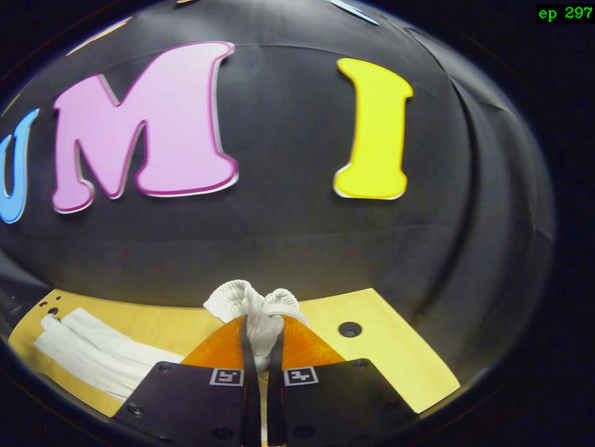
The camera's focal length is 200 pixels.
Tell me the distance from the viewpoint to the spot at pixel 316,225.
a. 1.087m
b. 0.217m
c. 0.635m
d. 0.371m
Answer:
d. 0.371m
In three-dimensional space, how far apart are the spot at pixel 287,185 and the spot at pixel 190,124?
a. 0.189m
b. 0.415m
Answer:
a. 0.189m
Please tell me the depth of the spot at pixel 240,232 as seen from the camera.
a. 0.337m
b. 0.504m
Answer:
a. 0.337m
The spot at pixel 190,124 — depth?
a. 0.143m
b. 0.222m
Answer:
b. 0.222m
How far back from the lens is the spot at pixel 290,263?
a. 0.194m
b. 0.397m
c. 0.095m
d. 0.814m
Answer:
b. 0.397m
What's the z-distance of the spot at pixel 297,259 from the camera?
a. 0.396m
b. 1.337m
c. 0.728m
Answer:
a. 0.396m
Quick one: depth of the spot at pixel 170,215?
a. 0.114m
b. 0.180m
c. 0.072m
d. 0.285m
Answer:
d. 0.285m
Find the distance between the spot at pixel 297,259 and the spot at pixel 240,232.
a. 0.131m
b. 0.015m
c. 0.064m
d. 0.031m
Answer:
a. 0.131m
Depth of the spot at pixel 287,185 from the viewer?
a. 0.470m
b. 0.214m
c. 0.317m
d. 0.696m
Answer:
c. 0.317m
